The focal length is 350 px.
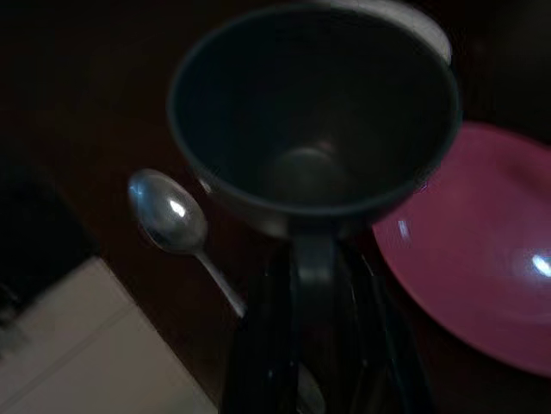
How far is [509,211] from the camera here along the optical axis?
29.9cm

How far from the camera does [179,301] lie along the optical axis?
0.248 meters

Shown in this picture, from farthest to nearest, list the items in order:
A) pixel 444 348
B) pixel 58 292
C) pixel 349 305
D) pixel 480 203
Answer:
pixel 58 292 > pixel 480 203 > pixel 444 348 > pixel 349 305

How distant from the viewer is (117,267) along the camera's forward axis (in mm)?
261

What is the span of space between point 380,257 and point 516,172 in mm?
162

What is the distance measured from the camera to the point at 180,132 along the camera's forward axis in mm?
107

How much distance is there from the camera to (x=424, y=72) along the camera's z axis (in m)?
0.118

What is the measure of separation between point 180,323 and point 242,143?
14.6 cm

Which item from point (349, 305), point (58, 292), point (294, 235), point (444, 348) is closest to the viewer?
point (349, 305)

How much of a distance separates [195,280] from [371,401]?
20.7cm

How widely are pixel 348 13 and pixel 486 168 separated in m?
0.257

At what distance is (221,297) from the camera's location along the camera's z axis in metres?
0.251

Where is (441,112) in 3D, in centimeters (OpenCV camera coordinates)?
(5.1, -2.9, 11.1)

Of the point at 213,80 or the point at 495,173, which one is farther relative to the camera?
the point at 495,173

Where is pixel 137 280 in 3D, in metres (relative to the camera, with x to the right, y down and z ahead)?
(-0.105, 0.055, 0.256)

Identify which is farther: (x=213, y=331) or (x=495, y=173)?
(x=495, y=173)

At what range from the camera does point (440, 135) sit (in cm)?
10.8

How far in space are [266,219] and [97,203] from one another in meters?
0.239

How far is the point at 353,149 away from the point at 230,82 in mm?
64

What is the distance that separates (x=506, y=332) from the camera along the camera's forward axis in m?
0.232

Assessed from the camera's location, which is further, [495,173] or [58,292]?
[58,292]

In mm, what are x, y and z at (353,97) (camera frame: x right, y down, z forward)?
(32, -46, 152)

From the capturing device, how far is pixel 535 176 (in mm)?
313
